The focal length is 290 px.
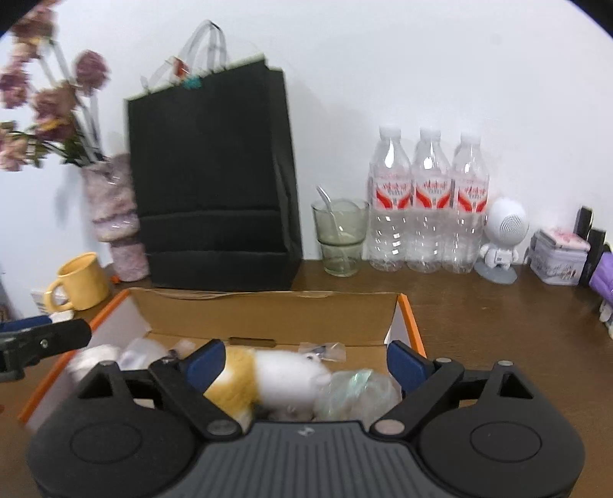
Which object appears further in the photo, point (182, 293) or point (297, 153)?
point (297, 153)

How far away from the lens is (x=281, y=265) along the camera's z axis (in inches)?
15.83

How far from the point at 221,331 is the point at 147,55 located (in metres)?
0.527

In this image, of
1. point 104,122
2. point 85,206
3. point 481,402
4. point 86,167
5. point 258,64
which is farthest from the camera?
point 85,206

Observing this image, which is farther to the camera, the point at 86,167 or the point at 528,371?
the point at 86,167

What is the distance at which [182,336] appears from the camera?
0.340m

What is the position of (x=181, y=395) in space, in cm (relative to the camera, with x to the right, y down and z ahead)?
(-3.4, 3.2, 6.6)

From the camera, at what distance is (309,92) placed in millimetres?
377

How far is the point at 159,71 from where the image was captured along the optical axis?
14.67 inches

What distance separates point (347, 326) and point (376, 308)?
38 millimetres

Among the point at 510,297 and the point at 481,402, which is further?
the point at 510,297

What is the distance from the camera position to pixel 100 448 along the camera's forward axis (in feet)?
0.128

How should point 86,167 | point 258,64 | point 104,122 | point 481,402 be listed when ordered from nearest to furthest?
point 481,402 → point 258,64 → point 86,167 → point 104,122

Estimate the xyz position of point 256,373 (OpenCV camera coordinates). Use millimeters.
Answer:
(-41, 80, 222)

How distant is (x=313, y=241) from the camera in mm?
497

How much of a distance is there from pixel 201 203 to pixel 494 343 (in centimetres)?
43.3

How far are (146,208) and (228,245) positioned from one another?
0.155m

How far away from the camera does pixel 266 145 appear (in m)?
0.320

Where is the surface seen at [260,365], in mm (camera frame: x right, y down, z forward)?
(-39, 75, 227)

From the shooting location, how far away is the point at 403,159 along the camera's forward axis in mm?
373

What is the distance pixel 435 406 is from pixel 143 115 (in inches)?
18.66

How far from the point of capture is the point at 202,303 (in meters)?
0.307

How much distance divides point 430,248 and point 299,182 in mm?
241
